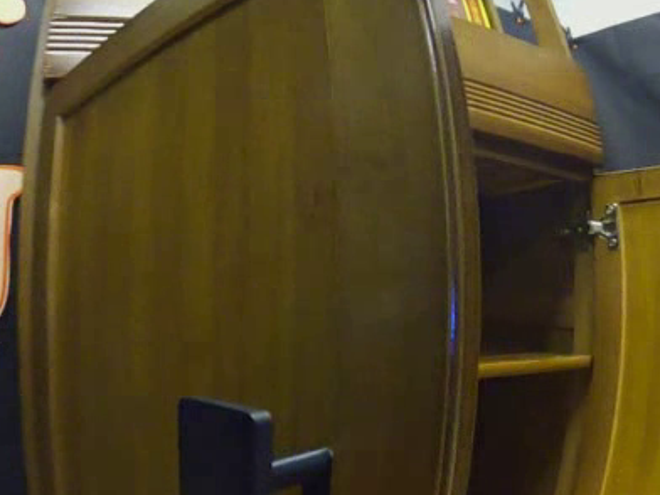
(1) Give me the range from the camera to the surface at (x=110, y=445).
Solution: 0.250m
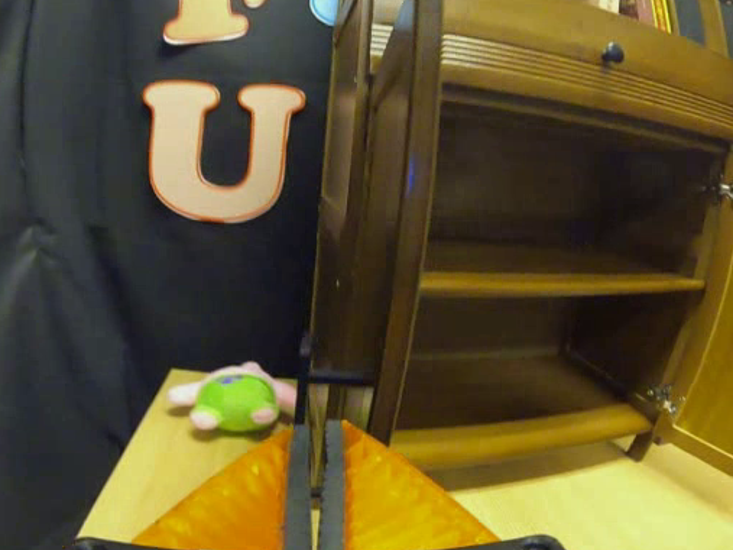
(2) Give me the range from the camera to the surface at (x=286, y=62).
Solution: 0.816m
